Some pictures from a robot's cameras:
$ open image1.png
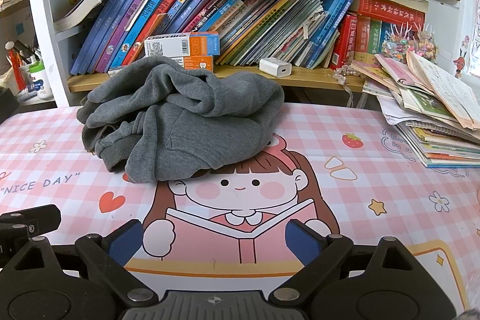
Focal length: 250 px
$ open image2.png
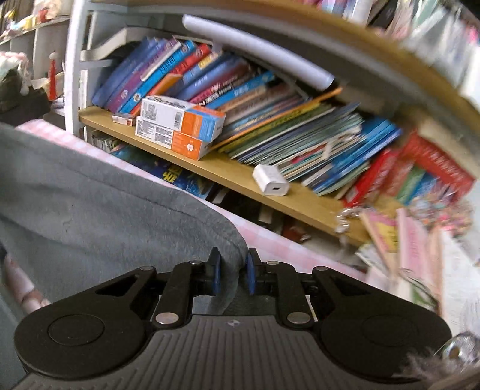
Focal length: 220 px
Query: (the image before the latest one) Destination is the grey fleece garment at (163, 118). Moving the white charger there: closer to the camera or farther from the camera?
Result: Closer
